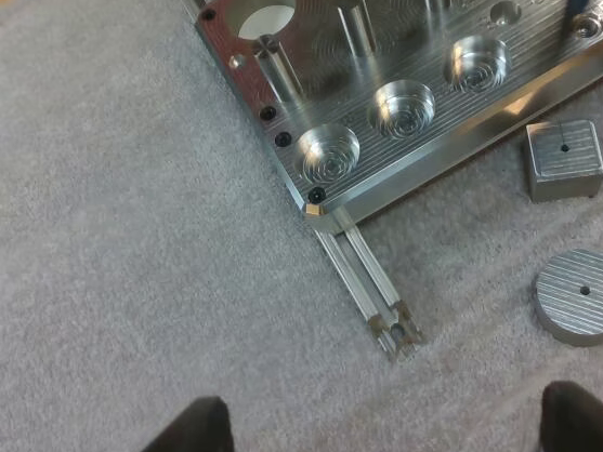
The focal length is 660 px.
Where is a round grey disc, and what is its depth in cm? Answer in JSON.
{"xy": [582, 286], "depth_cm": 36.3}
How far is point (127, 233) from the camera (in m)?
0.468
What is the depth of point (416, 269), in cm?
41.5
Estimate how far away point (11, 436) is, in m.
0.427
